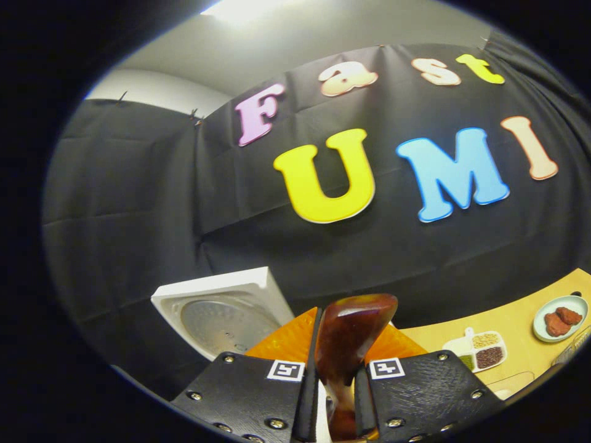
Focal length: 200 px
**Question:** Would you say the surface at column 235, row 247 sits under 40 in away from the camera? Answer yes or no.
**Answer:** yes

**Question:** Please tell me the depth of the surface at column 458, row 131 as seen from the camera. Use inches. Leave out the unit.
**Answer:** 16.5

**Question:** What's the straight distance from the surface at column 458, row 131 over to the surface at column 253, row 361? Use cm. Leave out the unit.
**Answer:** 76.4

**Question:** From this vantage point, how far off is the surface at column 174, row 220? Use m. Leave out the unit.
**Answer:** 0.903

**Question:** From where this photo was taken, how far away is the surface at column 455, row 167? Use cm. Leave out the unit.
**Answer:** 43.9

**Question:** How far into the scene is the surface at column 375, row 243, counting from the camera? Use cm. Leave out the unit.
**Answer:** 55.6

